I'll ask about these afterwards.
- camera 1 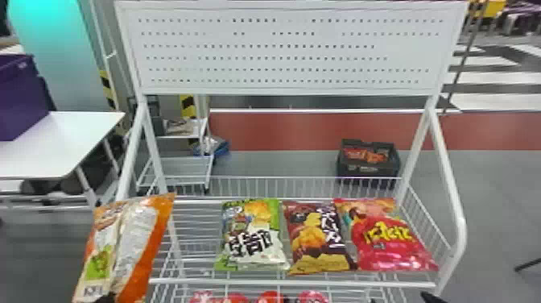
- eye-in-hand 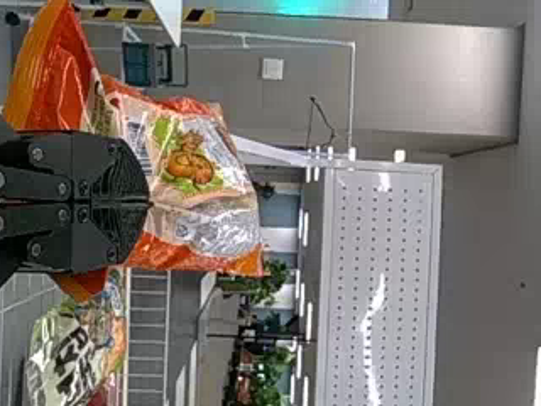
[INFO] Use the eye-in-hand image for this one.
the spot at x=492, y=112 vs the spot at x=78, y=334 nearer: The spot at x=78, y=334.
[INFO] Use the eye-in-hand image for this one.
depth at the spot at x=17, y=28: 1.75 m.
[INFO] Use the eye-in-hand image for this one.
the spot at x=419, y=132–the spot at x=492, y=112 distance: 0.45 m.
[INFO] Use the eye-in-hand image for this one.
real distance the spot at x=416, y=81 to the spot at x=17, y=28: 2.16 m.
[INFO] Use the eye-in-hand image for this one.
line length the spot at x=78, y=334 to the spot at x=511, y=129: 2.55 m.
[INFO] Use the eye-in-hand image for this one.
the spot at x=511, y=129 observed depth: 2.22 m.
